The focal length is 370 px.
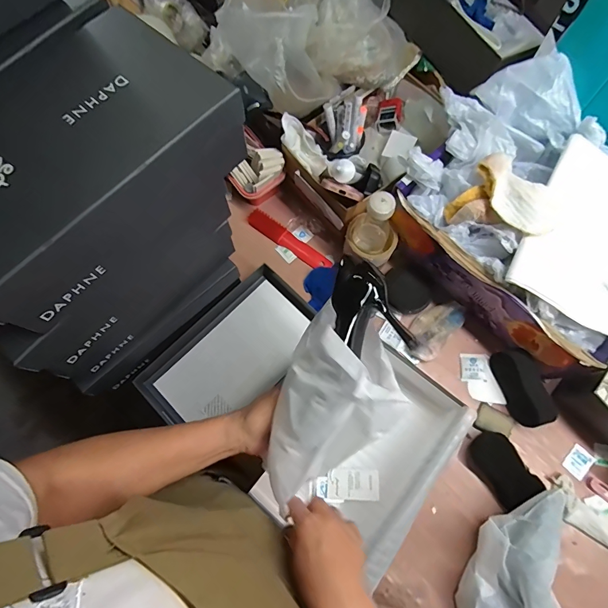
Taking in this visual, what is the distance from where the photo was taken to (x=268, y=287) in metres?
0.71

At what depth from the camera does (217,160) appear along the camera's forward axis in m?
0.40

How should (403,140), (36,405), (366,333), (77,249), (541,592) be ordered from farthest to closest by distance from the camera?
(36,405)
(403,140)
(541,592)
(366,333)
(77,249)

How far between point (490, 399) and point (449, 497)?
17.5 centimetres

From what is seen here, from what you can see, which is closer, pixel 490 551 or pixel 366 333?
pixel 366 333

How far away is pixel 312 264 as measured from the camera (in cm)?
70.4

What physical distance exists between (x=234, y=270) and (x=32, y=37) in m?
0.36

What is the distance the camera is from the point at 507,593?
1.647 feet

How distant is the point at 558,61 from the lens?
1.817 feet

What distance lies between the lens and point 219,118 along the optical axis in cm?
36.5

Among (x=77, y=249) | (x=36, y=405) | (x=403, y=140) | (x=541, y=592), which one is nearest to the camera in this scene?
(x=77, y=249)

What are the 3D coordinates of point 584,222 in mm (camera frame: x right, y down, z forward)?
(408, -119, 538)

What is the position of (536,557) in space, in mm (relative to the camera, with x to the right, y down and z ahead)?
(306, 334, 489)

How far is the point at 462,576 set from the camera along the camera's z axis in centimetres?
55.3

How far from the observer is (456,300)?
2.155 feet

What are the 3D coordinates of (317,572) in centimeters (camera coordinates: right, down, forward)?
(1.3, 25.4, 35.1)

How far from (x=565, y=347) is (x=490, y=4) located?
0.65 meters

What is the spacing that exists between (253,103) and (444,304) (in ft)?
1.63

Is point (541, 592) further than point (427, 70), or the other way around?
point (427, 70)

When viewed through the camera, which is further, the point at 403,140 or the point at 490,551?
the point at 403,140

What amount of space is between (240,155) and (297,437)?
1.051ft

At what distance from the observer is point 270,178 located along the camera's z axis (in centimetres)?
69.4

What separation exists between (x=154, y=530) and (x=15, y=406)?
1262mm
